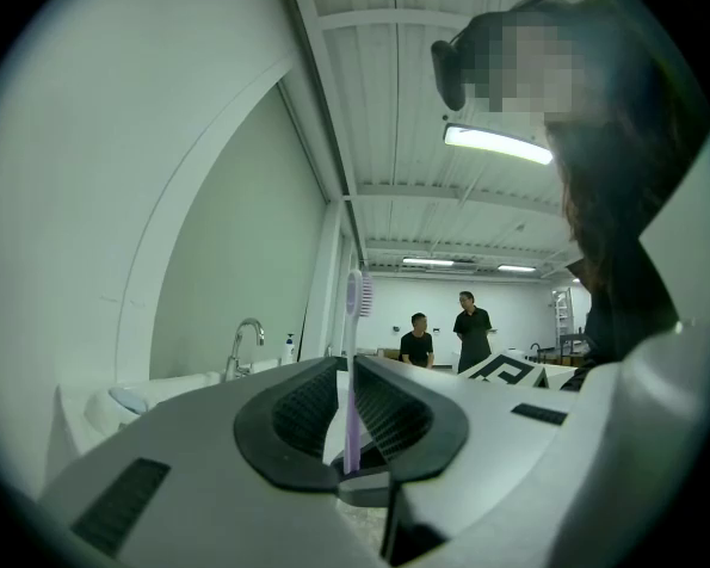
Seen from the camera, point [474, 217] lies at a depth of 259 centimetres.
The Euclidean distance from point [474, 217] to point [457, 201] measures 86 centimetres.
The distance of point [428, 205] from point [271, 116] is about 235 centimetres.
The scene depth at point [428, 205] is 248 centimetres.
The distance from the camera to point [457, 201] is 204 centimetres.
Along the camera's viewing axis, point [381, 117] is 127 centimetres out.
The distance separating point [203, 155] and point [381, 117] is roughly 162 centimetres.
Relative to point [203, 155], point [271, 116] is further back by 44 centimetres.
